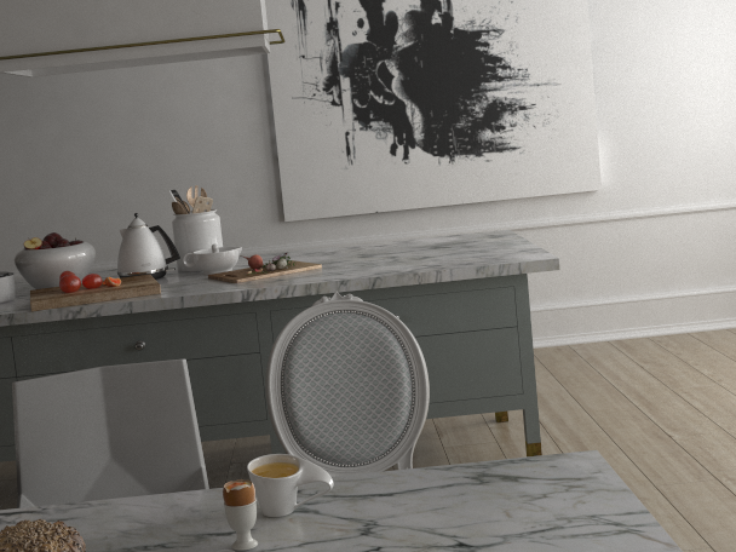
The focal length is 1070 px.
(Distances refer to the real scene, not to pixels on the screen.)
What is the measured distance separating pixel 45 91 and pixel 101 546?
149 inches

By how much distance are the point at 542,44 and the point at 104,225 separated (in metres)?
2.29

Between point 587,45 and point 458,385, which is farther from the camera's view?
point 587,45

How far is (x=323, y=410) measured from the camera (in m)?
2.36

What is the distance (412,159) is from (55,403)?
316 centimetres

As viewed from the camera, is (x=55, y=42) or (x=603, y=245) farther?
(x=603, y=245)

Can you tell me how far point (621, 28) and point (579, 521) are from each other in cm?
396

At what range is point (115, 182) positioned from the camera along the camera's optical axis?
5.17m

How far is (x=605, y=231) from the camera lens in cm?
531

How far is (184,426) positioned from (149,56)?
1.67 meters

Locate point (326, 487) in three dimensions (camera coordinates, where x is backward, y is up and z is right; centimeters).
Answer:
(-189, -37, -7)

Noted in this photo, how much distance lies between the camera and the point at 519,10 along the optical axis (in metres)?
5.10

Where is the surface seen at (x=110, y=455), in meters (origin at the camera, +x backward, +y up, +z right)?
(-2.30, -0.38, -0.55)

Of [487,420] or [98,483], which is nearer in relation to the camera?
[98,483]

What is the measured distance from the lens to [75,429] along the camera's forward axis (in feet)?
7.46

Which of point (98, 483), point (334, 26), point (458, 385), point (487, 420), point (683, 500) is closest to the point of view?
point (98, 483)

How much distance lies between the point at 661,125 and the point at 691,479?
235 cm

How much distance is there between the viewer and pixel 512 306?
345 centimetres

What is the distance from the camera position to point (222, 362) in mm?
3426

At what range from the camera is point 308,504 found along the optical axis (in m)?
1.82

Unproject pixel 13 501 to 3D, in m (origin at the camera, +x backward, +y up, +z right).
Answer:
(-3.76, -0.79, -1.24)

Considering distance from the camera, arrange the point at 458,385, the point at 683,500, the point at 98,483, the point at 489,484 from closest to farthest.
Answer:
1. the point at 489,484
2. the point at 98,483
3. the point at 683,500
4. the point at 458,385

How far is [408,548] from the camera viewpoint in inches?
63.0
